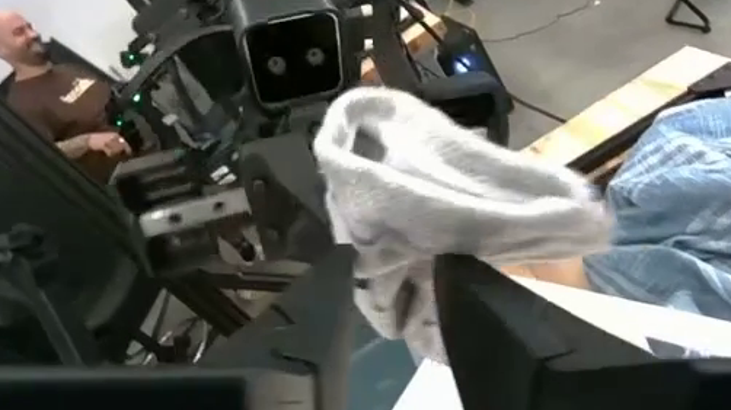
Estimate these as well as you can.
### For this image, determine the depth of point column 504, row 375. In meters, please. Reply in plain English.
Looking through the camera, point column 504, row 375 is about 0.070 meters away.

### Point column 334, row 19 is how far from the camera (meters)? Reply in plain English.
Looking through the camera, point column 334, row 19 is about 0.204 meters away.

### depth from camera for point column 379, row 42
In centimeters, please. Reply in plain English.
Relative to the camera, point column 379, row 42 sits at a depth of 63.9 centimeters.

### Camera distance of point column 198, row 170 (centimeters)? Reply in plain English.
The camera is separated from point column 198, row 170 by 21.1 centimeters.

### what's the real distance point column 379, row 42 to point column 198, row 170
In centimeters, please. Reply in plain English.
The 3D distance between point column 379, row 42 and point column 198, row 170 comes to 48.4 centimeters.

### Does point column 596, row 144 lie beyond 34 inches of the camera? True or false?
False.

